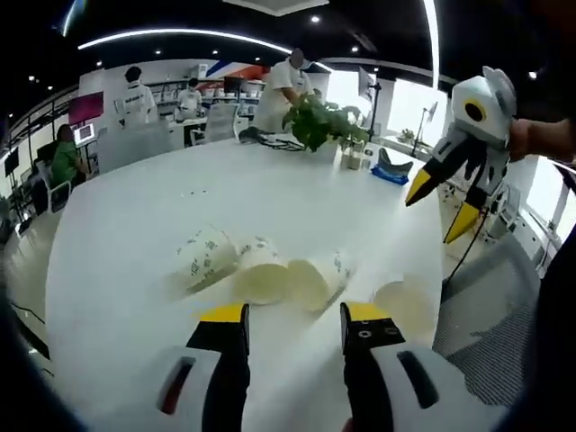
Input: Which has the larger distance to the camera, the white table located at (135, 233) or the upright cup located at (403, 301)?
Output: the white table
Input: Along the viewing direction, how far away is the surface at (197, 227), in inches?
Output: 13.9 in
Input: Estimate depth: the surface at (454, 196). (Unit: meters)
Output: 3.162 m
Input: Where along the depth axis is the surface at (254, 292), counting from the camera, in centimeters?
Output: 22.8 cm
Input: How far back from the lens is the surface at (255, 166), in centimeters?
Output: 68.4 cm
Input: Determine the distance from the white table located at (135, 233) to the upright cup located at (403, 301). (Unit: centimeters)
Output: 52.7 cm
